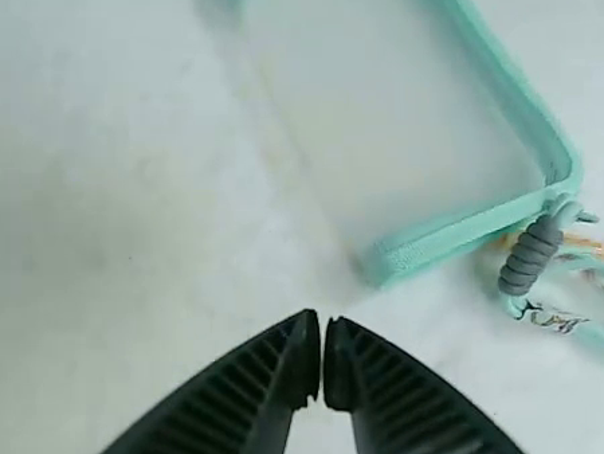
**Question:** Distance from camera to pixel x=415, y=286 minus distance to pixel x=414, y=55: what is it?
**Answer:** About -2.1 inches

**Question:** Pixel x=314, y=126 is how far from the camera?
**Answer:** About 12.0 inches

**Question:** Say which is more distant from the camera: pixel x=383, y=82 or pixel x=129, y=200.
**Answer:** Pixel x=383, y=82

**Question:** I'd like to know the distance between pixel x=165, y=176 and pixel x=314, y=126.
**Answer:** About 3.0 inches

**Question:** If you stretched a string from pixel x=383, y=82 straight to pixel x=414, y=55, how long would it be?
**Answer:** About 1.1 inches

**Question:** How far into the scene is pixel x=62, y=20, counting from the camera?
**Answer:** About 12.1 inches

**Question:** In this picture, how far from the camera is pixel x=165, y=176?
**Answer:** About 11.1 inches

